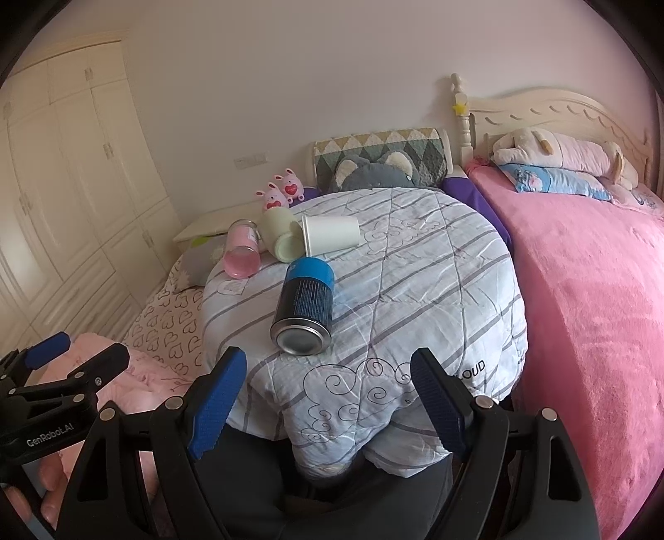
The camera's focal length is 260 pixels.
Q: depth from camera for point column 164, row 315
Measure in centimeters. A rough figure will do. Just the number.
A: 121
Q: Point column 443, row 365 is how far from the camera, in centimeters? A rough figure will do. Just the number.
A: 24
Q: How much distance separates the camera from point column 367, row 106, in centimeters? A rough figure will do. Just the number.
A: 113
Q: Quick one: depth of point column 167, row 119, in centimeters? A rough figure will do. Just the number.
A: 138
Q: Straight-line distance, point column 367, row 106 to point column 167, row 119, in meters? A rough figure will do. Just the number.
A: 1.50
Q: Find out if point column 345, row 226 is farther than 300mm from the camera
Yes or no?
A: yes
